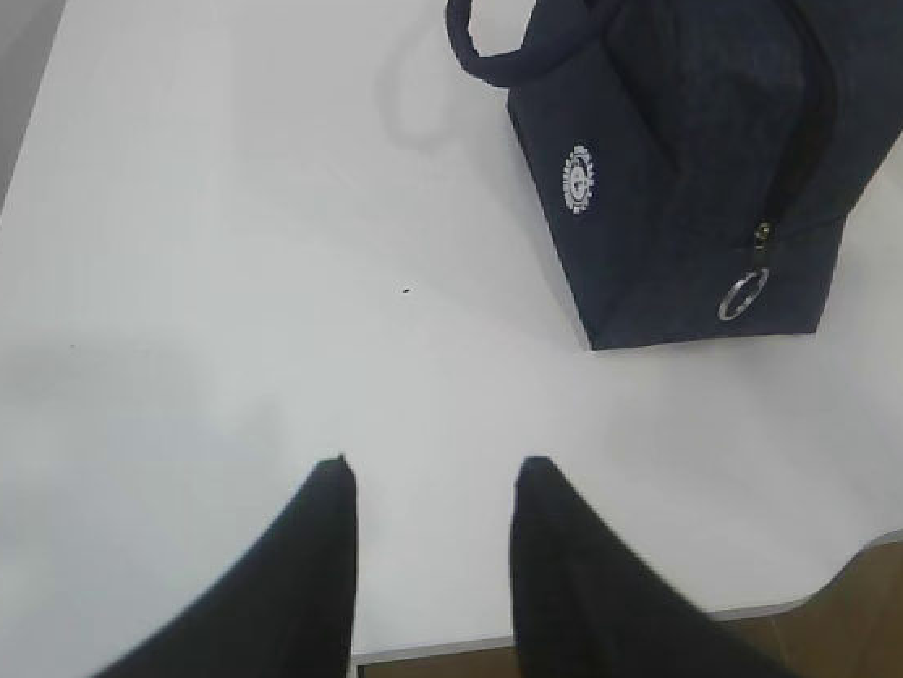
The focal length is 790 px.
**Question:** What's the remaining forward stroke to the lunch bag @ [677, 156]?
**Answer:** about 20.9 centimeters

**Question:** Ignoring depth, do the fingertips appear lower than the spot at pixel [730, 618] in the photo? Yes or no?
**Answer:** no

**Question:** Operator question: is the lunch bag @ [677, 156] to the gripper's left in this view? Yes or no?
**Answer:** no

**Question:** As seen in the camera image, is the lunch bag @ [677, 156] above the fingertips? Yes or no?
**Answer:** yes

